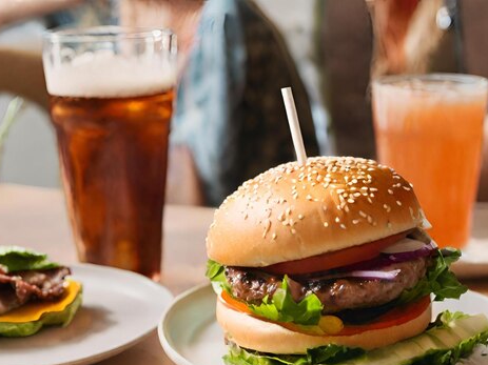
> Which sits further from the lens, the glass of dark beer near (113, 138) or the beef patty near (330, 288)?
glass of dark beer
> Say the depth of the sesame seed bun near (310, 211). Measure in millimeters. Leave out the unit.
695
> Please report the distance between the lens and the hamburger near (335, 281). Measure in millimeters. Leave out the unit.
691
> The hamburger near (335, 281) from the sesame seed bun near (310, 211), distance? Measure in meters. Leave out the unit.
0.039
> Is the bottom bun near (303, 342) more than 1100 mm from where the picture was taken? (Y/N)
N.
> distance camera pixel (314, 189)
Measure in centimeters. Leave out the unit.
71.0
